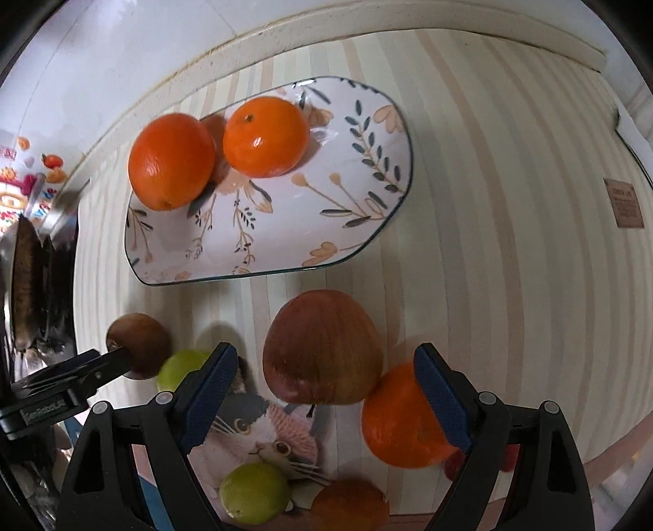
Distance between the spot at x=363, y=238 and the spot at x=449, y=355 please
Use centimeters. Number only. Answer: 9.4
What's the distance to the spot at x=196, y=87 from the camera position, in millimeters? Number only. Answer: 231
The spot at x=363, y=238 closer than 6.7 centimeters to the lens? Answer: no
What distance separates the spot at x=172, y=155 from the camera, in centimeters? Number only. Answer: 14.0
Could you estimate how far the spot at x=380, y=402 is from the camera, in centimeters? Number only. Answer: 11.6
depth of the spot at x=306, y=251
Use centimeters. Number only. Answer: 15.5
